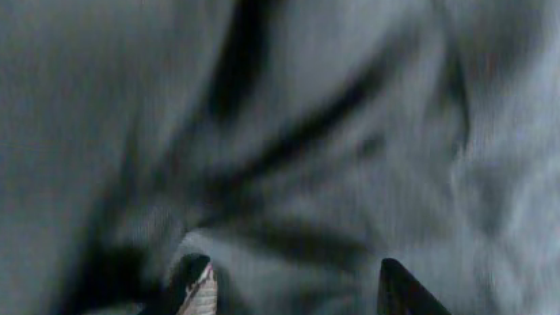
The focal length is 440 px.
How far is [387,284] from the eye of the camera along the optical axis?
0.086m

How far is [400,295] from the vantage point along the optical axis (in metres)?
0.077

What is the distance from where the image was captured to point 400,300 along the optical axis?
7.5cm

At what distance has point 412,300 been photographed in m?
0.074

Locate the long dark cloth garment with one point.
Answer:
(271,83)

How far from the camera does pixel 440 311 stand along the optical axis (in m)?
0.071
